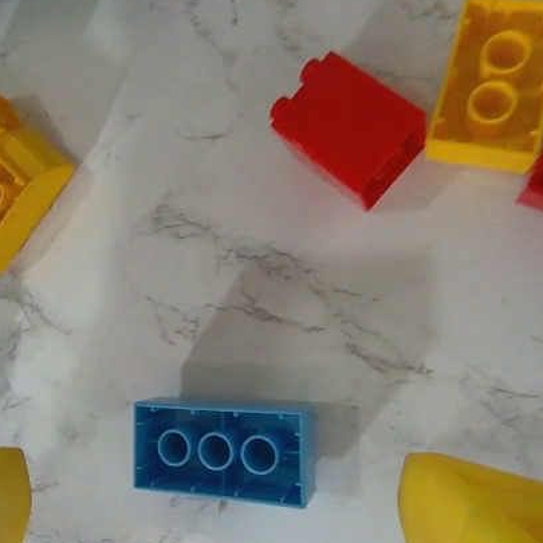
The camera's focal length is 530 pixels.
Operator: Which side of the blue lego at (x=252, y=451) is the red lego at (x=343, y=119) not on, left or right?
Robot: left
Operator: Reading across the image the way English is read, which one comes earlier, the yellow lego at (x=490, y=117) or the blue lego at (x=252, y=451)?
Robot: the blue lego
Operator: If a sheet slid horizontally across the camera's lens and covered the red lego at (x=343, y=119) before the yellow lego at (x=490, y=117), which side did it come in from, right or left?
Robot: left
